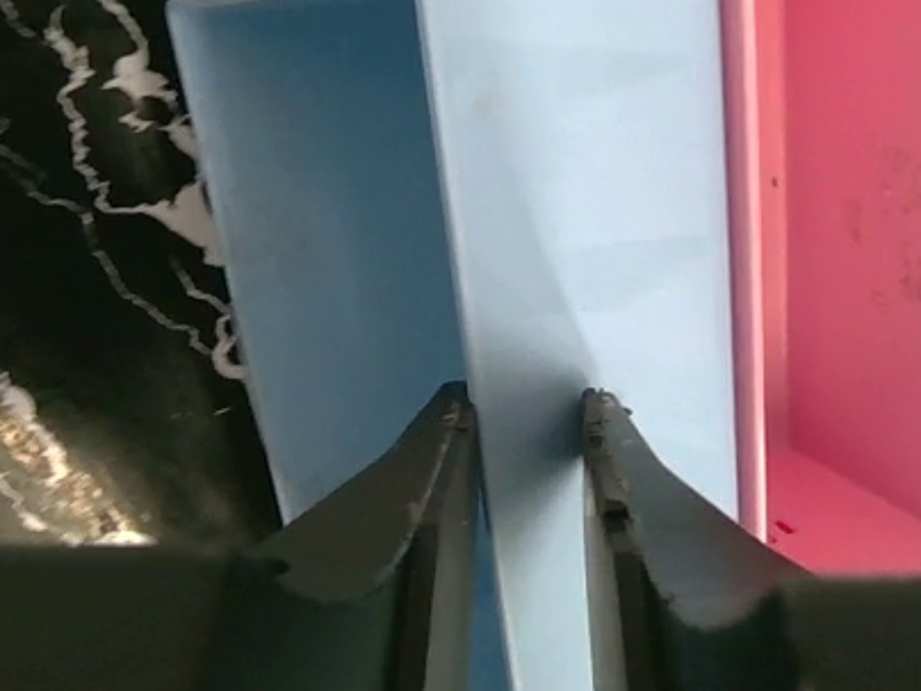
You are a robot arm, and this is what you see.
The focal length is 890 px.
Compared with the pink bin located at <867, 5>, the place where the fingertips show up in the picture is lower.
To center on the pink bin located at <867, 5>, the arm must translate right.
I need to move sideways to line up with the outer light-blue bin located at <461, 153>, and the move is 9 millimeters left.
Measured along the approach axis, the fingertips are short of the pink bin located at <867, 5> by 91 millimeters.
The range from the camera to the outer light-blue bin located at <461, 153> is 121 millimeters.
